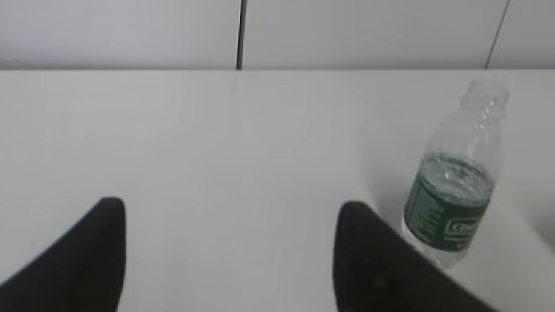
fingertips to the bottle at <453, 179> along approach axis: 26.0 cm
required lateral move for the bottle at <453, 179>: right
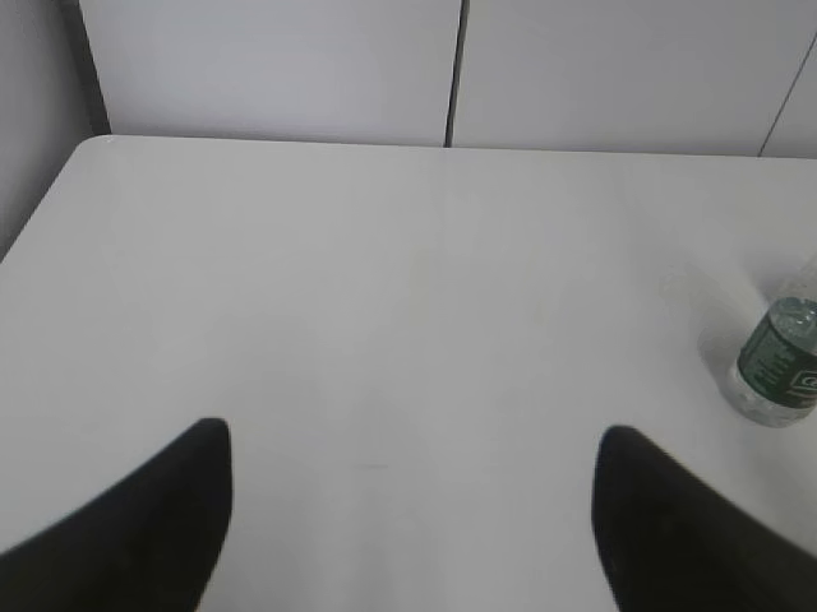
fingertips to the bottle at <779, 361> along approach axis: 27.8 cm
required lateral move for the bottle at <779, 361>: right
